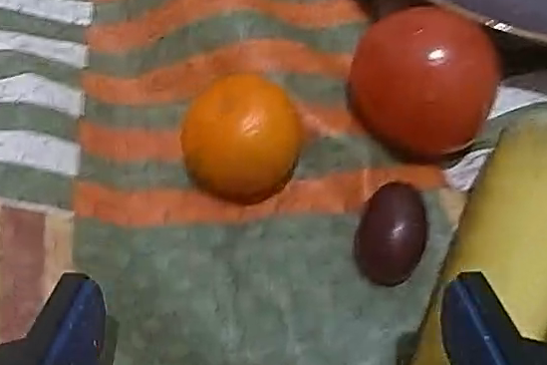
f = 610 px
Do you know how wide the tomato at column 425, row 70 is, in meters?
0.044
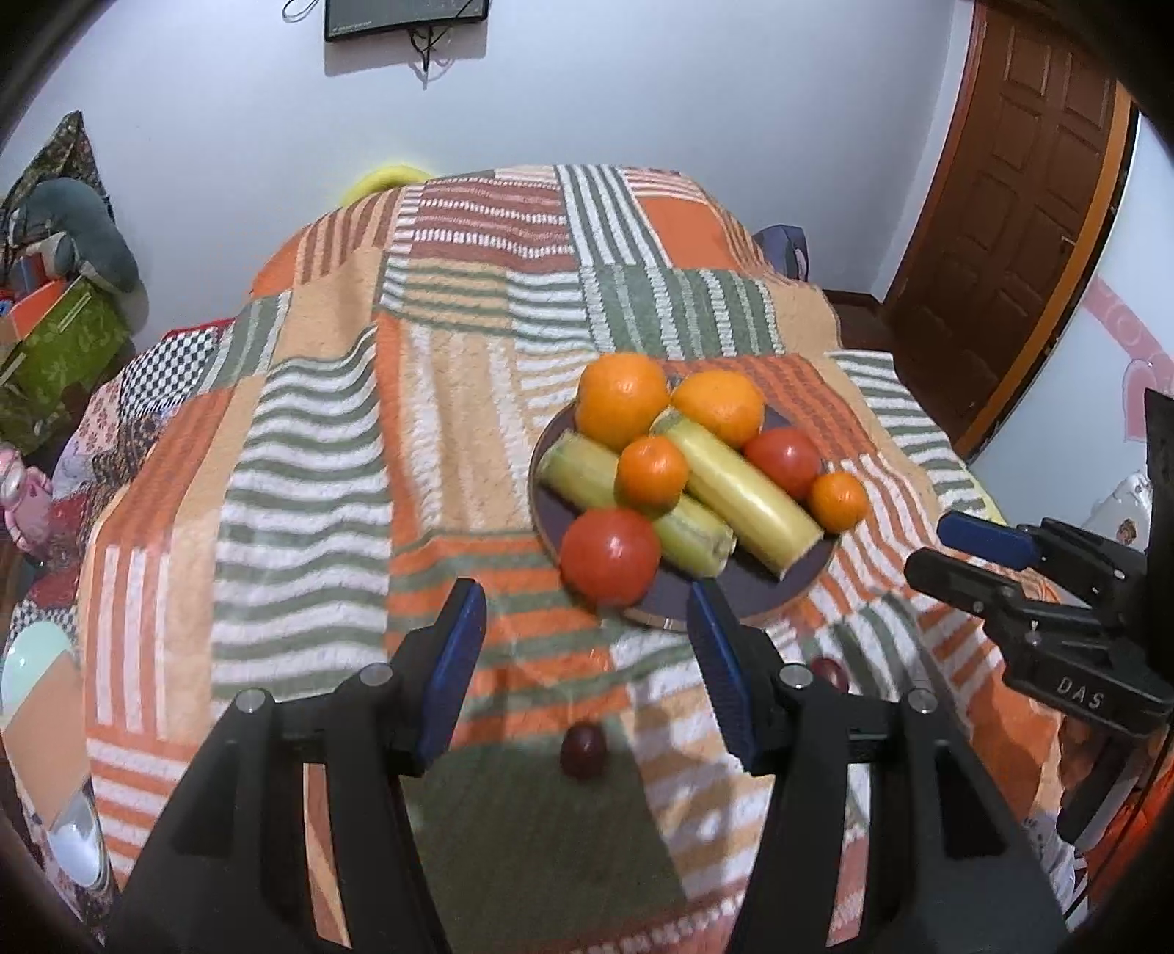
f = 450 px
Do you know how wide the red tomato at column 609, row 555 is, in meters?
0.046
